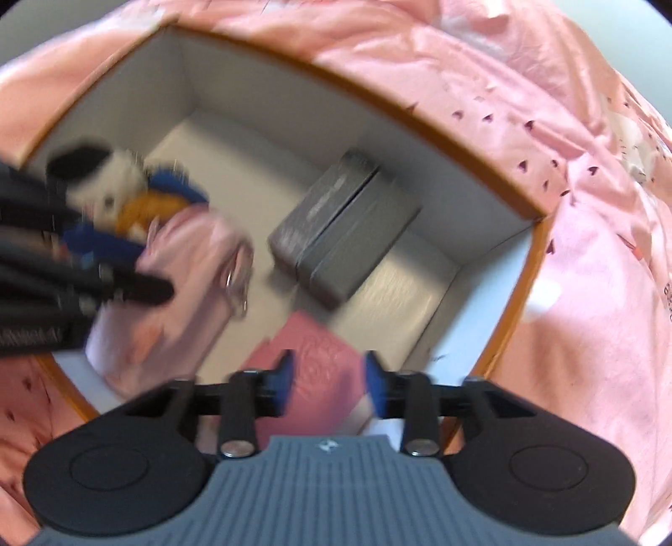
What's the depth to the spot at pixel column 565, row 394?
15.2 cm.
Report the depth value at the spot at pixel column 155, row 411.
Maybe 6.9 cm.
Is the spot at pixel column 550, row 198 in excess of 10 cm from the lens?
yes
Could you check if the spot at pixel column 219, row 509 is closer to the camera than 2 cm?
no
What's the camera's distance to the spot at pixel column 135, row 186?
Depth: 16.9 cm.
